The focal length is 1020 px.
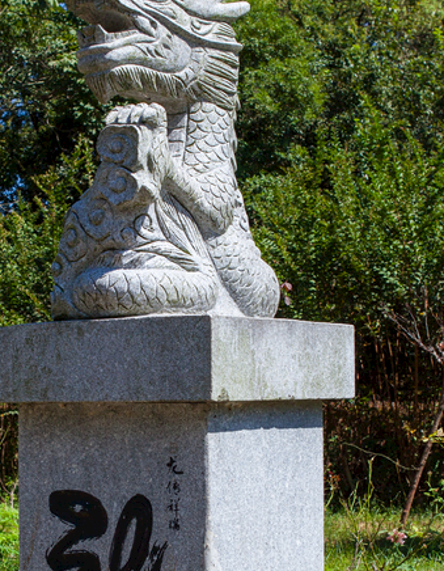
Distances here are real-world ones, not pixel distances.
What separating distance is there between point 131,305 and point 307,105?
494 inches

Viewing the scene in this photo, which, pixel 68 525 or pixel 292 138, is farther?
pixel 292 138

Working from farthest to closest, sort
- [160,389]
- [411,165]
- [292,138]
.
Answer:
1. [292,138]
2. [411,165]
3. [160,389]

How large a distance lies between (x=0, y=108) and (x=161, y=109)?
1436 centimetres

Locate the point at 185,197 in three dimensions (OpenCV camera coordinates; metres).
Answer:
(-0.11, -0.26, 3.12)

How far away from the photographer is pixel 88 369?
2.70 metres

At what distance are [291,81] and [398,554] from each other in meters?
10.3

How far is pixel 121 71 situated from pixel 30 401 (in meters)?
1.00

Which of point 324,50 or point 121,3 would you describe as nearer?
point 121,3

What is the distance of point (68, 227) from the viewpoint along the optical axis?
307cm

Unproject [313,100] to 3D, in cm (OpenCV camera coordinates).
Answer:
(128, -260, 1505)

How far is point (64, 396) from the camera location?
8.98 ft

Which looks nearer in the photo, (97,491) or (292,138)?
(97,491)

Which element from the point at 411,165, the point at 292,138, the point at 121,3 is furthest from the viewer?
the point at 292,138

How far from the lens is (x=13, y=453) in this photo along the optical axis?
9532 mm

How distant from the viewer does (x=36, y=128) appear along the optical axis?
17186 millimetres

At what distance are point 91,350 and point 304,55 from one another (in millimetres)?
13514

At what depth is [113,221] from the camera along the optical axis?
295 cm

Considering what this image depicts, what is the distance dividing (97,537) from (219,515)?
0.37 metres

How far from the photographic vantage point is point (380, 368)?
9816 mm

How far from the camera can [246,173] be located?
50.6ft

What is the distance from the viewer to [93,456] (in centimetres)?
276

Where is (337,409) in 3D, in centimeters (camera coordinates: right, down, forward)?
(108, 117, 963)
